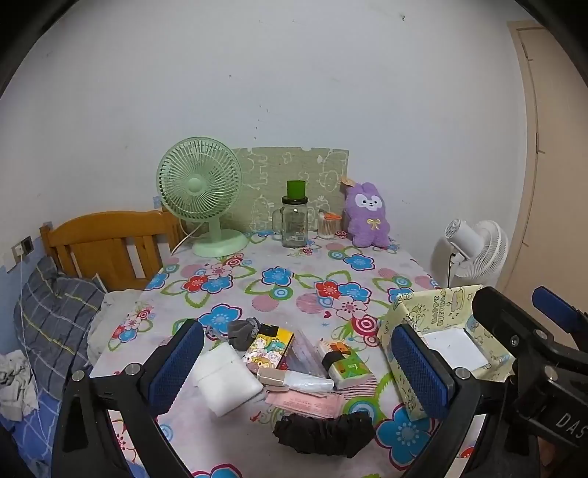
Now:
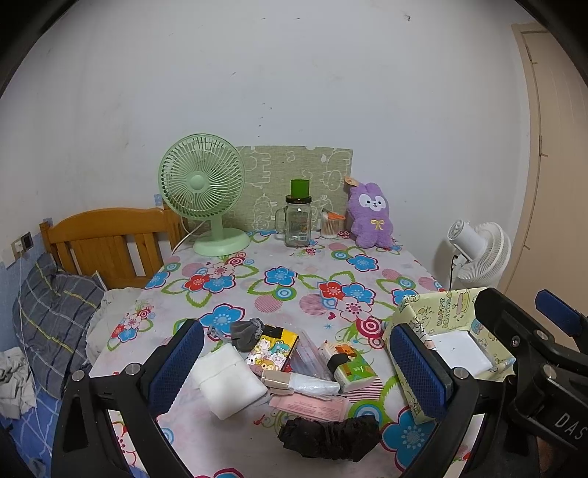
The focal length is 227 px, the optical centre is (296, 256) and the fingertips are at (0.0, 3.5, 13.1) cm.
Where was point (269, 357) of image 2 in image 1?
[265, 355]
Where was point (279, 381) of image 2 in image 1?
[274, 379]
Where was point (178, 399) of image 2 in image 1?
[178, 398]
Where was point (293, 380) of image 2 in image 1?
[288, 377]
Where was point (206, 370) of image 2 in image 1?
[204, 368]
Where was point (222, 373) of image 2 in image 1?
[219, 371]
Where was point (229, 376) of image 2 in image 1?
[226, 374]
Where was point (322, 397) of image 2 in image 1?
[317, 394]
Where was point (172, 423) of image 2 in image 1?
[171, 419]
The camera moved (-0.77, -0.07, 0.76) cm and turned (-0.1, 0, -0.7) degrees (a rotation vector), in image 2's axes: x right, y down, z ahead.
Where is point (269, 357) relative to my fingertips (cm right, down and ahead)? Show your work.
Same point in image 1: (265, 355)
Lens distortion: small
With the camera's turn undone = (265, 355) rotated by (0.1, 0, 0.7) degrees = (264, 354)
Parallax in x = 264 - 269 = -5 px, too small to triangulate
Depth ≈ 27.6 cm
Right of the camera ≈ -3.5 cm
Down from the camera ≈ 13.2 cm
From the fingertips = (right, down, depth) - fingertips = (-3.5, 13.2, 27.6) - (0.0, 3.5, 13.1) = (-3.5, 9.7, 14.5) cm
Between the fingers? no
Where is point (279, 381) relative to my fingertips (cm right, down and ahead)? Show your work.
Same point in image 1: (274, 379)
Lens distortion: too large to triangulate
Depth ≈ 23.4 cm
Right of the camera ≈ -2.0 cm
Down from the camera ≈ 14.5 cm
From the fingertips = (right, down, depth) - fingertips = (-2.0, 14.5, 23.4) - (0.0, 3.5, 13.1) = (-2.0, 11.0, 10.3) cm
Between the fingers? no
